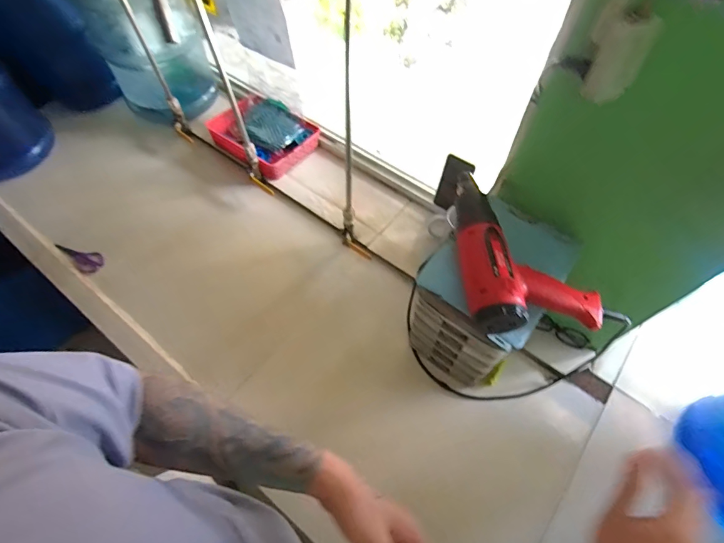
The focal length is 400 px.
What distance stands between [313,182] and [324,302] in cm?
34.1

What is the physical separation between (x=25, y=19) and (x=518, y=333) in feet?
4.076

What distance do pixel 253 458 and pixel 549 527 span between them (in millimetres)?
579

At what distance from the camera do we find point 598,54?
1.337 ft

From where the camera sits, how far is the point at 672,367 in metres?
0.911

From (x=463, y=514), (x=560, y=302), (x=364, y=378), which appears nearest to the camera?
(x=560, y=302)

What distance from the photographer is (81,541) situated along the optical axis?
20.7 cm

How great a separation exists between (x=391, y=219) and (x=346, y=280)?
0.681 feet

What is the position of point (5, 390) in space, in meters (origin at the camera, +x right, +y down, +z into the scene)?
(-0.222, 0.074, 0.250)

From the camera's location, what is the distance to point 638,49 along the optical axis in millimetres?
397

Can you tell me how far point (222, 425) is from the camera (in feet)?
1.281

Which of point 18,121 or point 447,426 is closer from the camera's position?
point 447,426

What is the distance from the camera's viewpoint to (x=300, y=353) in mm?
861

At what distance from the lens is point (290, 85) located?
1062mm

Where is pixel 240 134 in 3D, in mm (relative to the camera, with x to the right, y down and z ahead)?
(-337, -379, 1111)

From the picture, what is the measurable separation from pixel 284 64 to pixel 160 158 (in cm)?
41.2

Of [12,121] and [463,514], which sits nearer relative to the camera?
[463,514]

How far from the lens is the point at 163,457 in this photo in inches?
14.87

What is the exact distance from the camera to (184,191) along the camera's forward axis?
991mm

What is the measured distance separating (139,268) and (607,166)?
0.932m

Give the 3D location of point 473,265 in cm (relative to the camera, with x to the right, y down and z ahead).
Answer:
(15.4, -0.8, 55.7)

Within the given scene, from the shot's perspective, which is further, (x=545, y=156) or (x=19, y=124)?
(x=19, y=124)

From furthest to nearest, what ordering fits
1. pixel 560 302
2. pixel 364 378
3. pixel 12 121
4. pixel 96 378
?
pixel 12 121 > pixel 364 378 > pixel 560 302 > pixel 96 378
